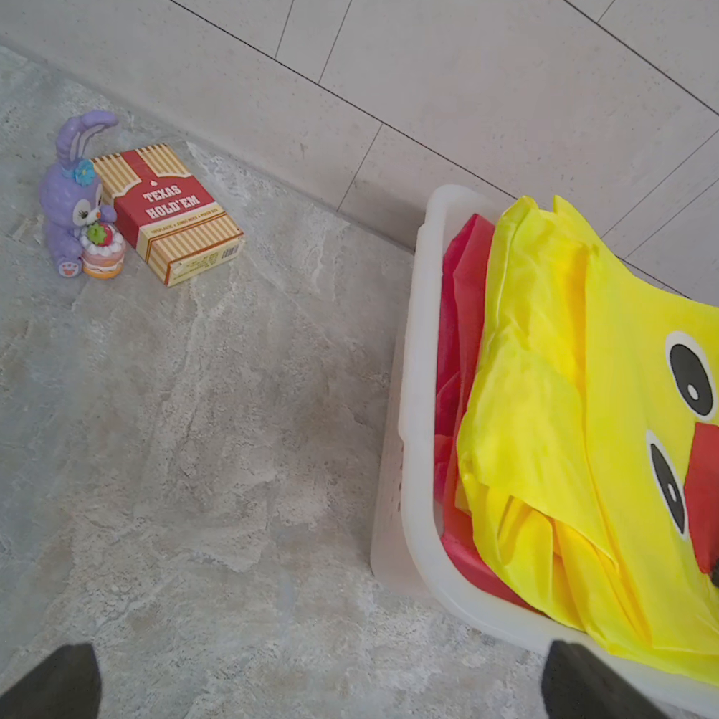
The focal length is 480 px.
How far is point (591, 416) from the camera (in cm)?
25.2
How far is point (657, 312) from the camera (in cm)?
34.0
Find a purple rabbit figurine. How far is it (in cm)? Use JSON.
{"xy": [68, 193], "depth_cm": 25.5}
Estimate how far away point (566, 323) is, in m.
0.279
